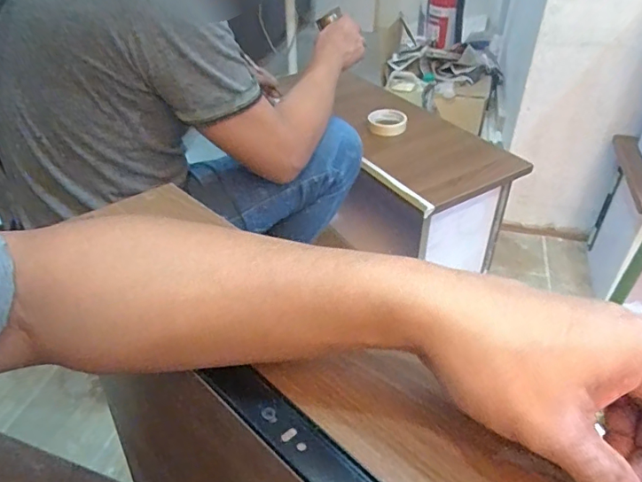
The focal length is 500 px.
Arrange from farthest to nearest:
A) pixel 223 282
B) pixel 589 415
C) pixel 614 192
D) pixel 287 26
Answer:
pixel 287 26 → pixel 614 192 → pixel 223 282 → pixel 589 415

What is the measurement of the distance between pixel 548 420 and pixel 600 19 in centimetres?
114.6

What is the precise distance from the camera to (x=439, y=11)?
2.095 metres

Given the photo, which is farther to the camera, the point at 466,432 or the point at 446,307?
the point at 466,432

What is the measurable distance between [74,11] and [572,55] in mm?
1032

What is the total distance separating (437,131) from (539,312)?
1025mm

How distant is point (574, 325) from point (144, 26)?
0.538 m

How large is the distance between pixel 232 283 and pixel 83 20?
1.512 ft

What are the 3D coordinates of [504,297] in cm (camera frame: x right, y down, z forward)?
(8.2, 2.5, 22.5)

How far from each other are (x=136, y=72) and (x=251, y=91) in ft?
0.470

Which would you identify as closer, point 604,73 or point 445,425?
point 445,425

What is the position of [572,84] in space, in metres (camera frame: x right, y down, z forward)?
(0.584, -0.364, 1.159)

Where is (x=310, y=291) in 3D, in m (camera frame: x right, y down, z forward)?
(-0.005, 0.024, 0.239)

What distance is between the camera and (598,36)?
3.584 ft

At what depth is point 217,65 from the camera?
2.049ft

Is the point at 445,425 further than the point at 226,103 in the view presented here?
No

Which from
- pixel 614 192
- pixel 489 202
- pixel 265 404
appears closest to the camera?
pixel 265 404

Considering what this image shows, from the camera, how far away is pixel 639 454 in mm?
241

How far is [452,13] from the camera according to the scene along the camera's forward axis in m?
2.071

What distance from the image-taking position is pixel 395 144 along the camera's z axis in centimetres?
114.5

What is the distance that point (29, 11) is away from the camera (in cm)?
57.0

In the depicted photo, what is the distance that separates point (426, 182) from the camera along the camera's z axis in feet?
3.335

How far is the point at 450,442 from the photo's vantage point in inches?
10.36
